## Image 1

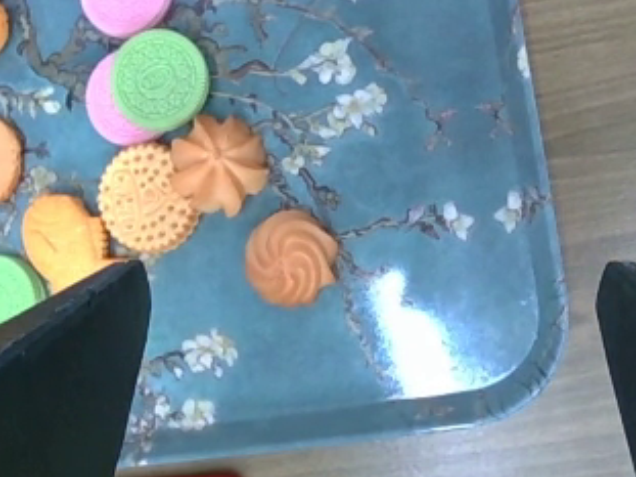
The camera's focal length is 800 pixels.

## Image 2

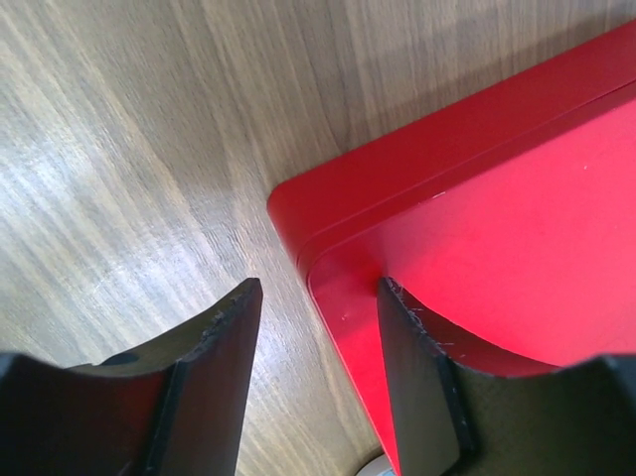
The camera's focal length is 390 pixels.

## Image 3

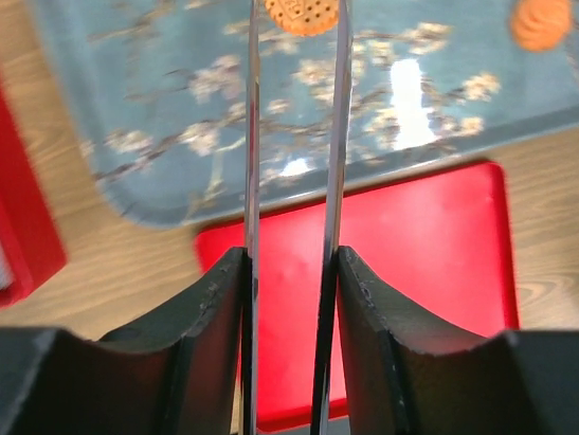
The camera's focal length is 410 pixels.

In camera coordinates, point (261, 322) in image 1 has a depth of 0.358 metres.
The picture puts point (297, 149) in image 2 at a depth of 0.184 metres.
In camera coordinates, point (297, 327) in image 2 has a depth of 0.236 metres.
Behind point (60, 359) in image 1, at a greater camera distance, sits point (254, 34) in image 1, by 0.237 metres.
